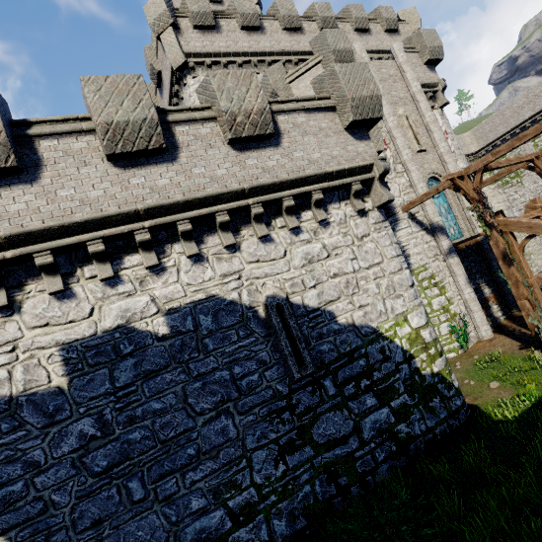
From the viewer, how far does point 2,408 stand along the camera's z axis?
5.81 meters

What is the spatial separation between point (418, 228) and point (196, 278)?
1320 cm

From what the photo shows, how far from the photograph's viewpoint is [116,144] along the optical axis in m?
7.13

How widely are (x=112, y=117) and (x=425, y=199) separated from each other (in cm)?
1356

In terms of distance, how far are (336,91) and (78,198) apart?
8064mm

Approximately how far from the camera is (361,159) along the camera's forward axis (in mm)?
10256

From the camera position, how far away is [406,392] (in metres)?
9.10

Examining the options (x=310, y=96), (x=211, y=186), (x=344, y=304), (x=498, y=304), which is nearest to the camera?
(x=211, y=186)

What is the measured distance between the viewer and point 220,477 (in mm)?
6811

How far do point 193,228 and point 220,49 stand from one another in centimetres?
1611

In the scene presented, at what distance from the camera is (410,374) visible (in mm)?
9311

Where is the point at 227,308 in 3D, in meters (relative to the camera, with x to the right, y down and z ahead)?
(-1.10, 0.96, 7.89)

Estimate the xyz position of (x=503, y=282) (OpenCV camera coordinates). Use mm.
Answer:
(12470, 685, 17317)

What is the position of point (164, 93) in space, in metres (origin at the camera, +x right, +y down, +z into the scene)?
(-7.10, -11.72, 21.39)

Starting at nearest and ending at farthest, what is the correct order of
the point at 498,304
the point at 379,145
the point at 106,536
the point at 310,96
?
the point at 106,536 < the point at 310,96 < the point at 379,145 < the point at 498,304

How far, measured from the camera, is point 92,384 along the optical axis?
6.43m

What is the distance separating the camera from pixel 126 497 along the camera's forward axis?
20.1 ft

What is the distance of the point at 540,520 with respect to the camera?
205 inches

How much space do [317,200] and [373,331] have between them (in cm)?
415

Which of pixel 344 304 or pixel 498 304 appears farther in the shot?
pixel 498 304

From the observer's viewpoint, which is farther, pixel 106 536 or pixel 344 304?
pixel 344 304

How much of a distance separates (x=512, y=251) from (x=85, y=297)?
1620cm
